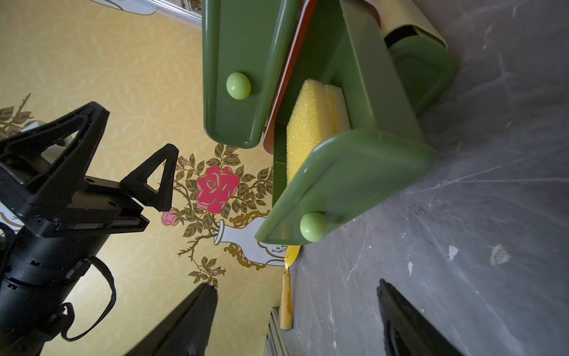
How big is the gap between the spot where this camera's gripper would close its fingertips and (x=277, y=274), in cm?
55.1

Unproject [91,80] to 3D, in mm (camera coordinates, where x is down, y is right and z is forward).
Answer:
(-234, -509, 510)

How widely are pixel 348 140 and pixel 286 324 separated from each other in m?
0.45

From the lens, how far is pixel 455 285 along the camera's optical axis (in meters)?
0.15

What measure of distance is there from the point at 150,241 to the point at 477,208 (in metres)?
0.64

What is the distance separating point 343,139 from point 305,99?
0.431 feet

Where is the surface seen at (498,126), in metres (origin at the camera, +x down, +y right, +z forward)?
(-0.036, 0.153, 0.147)

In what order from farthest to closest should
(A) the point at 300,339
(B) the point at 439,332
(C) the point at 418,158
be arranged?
(A) the point at 300,339 > (C) the point at 418,158 > (B) the point at 439,332

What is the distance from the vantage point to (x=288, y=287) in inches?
17.51

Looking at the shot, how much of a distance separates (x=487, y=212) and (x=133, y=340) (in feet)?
2.42

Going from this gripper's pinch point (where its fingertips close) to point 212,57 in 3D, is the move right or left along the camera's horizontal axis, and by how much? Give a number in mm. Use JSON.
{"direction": "left", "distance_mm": 75}

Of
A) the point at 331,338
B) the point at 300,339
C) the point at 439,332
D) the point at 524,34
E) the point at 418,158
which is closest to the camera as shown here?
the point at 439,332

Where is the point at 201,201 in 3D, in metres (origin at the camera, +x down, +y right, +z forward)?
(0.057, -0.250, 0.559)

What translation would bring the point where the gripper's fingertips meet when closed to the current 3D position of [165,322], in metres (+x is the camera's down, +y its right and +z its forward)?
(-0.004, -0.044, -0.026)

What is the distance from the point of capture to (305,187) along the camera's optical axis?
124 mm

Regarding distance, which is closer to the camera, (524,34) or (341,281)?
(524,34)

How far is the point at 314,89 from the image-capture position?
20.2cm

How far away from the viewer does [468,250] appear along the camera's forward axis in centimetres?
14.9

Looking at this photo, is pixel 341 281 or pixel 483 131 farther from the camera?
pixel 341 281

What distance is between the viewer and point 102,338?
486 millimetres

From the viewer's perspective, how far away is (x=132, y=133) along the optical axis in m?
0.53

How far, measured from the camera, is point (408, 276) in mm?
191

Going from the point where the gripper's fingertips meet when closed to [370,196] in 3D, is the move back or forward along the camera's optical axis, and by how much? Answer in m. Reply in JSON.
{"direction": "forward", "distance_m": 0.039}

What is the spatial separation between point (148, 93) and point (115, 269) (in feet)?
1.42

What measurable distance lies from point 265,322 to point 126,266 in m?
0.40

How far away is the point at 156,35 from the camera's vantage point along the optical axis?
55.9 cm

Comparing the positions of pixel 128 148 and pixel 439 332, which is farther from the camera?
pixel 128 148
